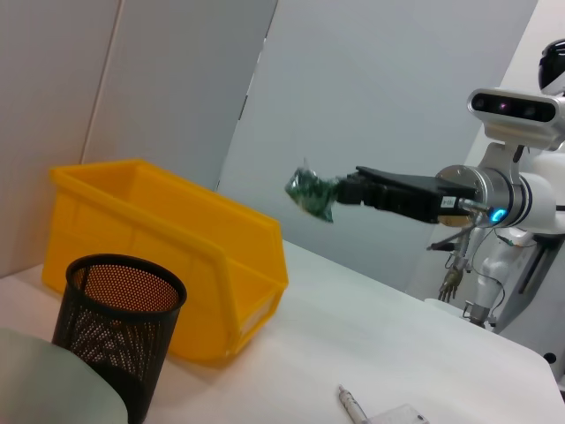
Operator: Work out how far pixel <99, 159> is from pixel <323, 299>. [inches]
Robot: 13.5 in or so.
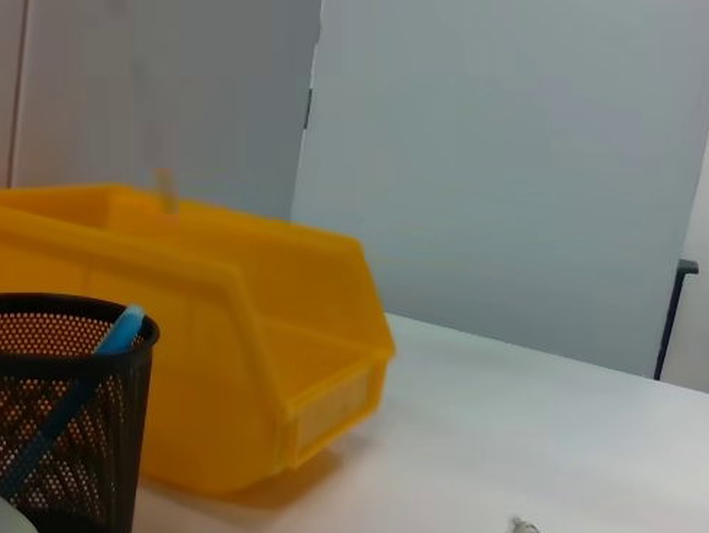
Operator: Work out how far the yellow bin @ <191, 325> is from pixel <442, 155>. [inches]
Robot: 20.5 in or so.
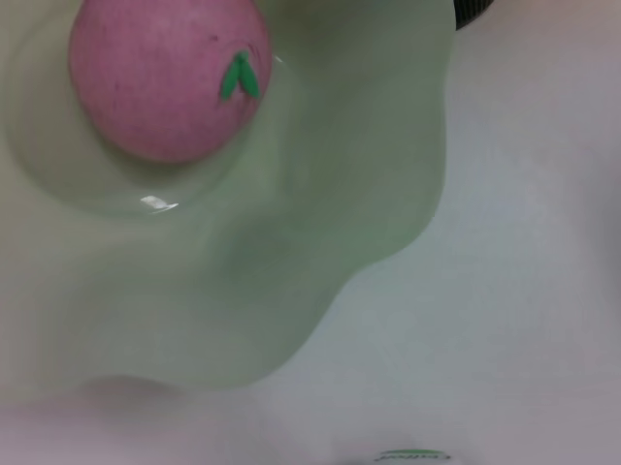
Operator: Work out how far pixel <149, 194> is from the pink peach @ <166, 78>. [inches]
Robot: 2.3 in or so.
